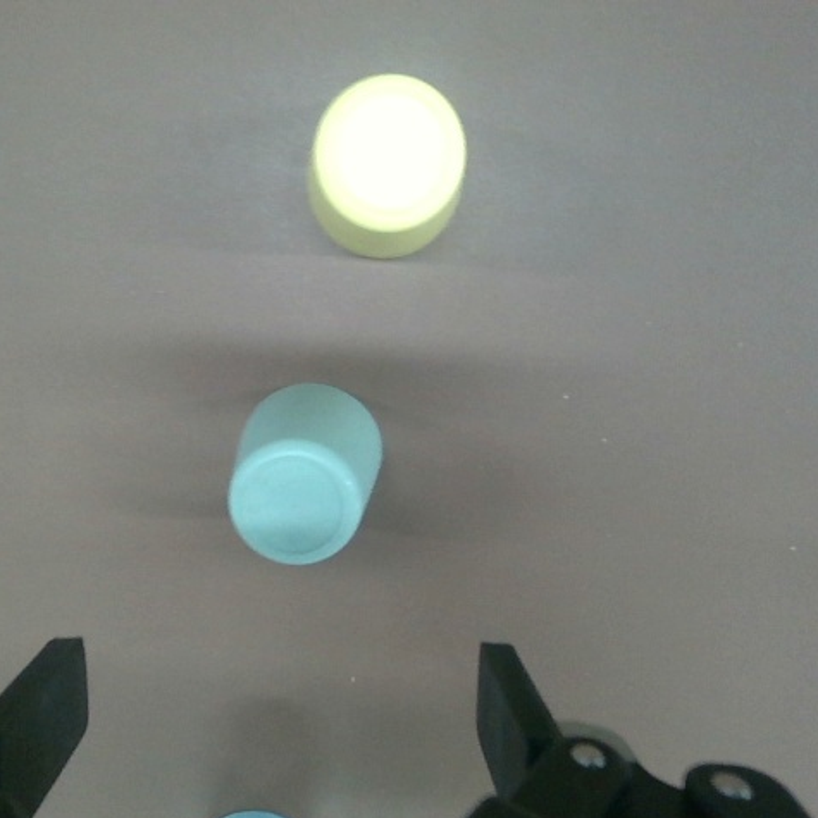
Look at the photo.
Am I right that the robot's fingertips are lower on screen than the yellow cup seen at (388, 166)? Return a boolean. True.
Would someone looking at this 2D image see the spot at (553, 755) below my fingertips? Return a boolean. True.
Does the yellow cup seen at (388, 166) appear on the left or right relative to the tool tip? Should be right.
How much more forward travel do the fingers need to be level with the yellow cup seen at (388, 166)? About 0.101 m, forward only.
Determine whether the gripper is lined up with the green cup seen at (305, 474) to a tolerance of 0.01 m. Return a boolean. false
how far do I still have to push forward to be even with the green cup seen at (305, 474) Approx. 0.116 m.
